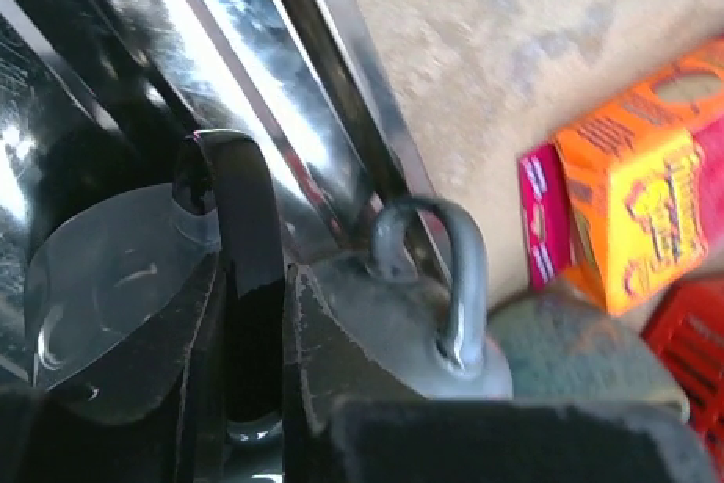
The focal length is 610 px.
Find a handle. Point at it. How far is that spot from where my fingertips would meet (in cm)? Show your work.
Where the fingertips would meet: at (258, 273), depth ≈ 14.8 cm
Handle: at (221, 174), depth ≈ 13.9 cm
Forward = object depth - fingertip depth = 13.9 - 14.8 = -0.9 cm
Right of the fingertips ≈ -0.8 cm
Down from the fingertips ≈ -2.4 cm
Total distance = √(forward² + right² + down²) = √((-0.9)² + (-0.8)² + (-2.4)²) = 2.7 cm
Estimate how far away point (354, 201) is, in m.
0.255
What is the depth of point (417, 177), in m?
0.250
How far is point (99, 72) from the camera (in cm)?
18.4
